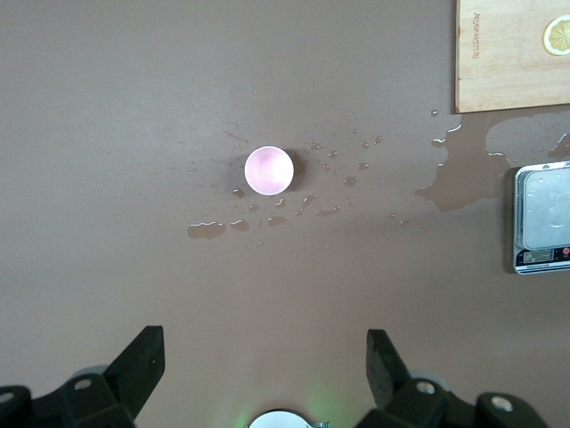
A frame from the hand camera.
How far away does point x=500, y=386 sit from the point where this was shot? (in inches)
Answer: 28.3 inches
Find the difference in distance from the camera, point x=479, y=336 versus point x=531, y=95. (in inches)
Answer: 4.4 inches
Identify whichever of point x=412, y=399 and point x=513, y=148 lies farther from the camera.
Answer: point x=513, y=148
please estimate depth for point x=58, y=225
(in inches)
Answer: 25.6 inches
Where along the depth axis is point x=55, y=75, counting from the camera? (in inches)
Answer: 23.4 inches
